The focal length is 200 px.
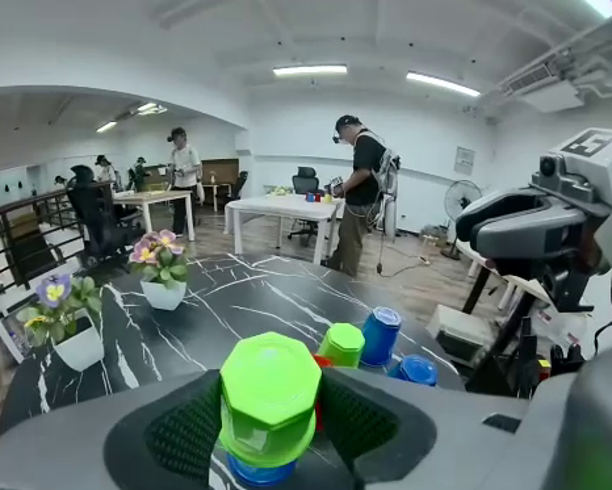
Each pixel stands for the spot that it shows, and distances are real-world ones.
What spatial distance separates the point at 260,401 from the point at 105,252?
214.4 centimetres

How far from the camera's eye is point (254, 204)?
60.88 inches

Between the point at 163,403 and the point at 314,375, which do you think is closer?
the point at 163,403

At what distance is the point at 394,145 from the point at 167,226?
475.4 centimetres

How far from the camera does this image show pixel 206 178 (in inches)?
186.28

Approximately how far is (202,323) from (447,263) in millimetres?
4094

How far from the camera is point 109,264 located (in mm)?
1487

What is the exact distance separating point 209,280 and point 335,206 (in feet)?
5.13

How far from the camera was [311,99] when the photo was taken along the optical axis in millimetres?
3935

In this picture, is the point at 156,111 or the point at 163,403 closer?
the point at 163,403

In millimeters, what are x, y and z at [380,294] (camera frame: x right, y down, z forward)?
(196, 125, 505)

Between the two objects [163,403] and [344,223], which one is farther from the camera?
[344,223]

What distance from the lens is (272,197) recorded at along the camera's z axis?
1981 mm

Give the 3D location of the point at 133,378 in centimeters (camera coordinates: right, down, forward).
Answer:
(-23.3, 18.1, 17.0)

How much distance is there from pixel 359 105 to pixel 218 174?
141.21 inches

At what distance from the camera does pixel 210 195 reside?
479.1 cm

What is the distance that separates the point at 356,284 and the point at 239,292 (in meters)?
0.31

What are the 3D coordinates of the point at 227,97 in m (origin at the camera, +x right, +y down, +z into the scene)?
(-1.432, -3.043, 3.427)

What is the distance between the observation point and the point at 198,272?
18.80 inches

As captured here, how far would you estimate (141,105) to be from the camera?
9.770 ft

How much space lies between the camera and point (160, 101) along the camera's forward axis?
7.201 ft

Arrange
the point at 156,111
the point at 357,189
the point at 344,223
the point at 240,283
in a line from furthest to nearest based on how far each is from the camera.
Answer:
1. the point at 156,111
2. the point at 344,223
3. the point at 357,189
4. the point at 240,283

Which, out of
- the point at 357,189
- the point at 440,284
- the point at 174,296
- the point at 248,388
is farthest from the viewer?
the point at 440,284
